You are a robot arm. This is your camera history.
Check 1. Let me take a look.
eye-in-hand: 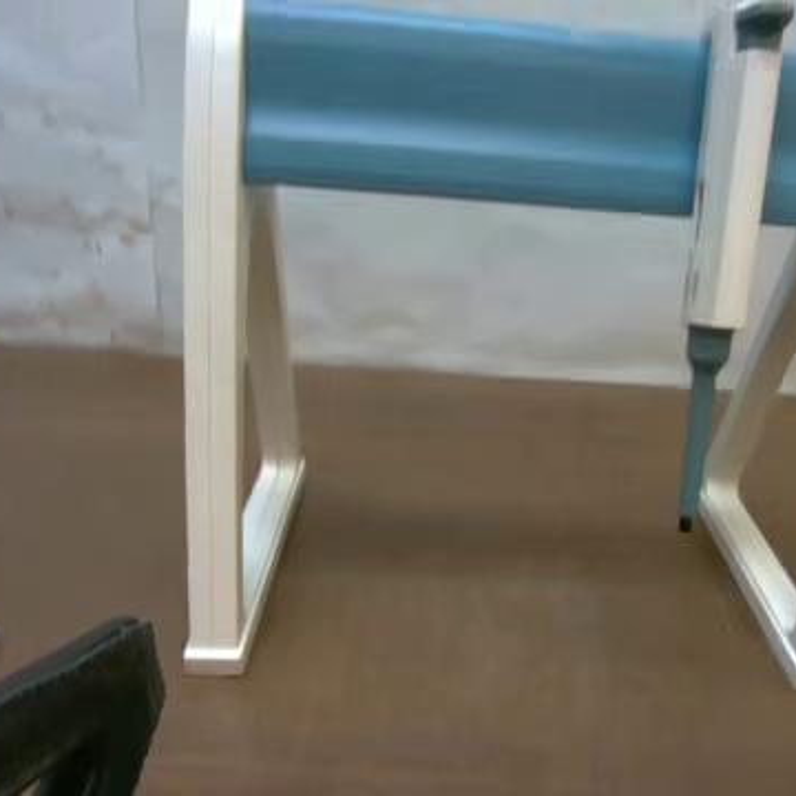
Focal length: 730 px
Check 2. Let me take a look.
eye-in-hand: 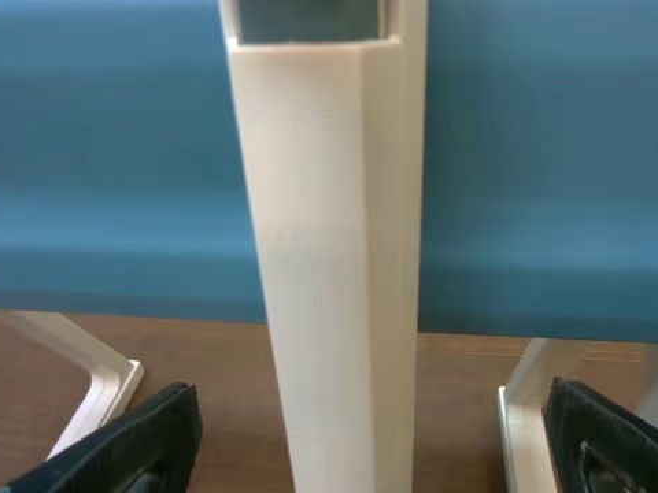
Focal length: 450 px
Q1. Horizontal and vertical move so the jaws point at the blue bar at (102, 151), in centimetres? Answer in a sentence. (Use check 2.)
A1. Move 6.0cm to the left and 4.7cm up.

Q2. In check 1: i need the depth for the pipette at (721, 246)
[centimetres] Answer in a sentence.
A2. I'd say 28.2cm.

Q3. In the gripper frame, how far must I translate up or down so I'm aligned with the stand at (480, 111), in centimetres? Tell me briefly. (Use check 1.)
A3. 3.9cm up relative to the gripper axis.

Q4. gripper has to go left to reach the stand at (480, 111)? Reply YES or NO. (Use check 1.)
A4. YES

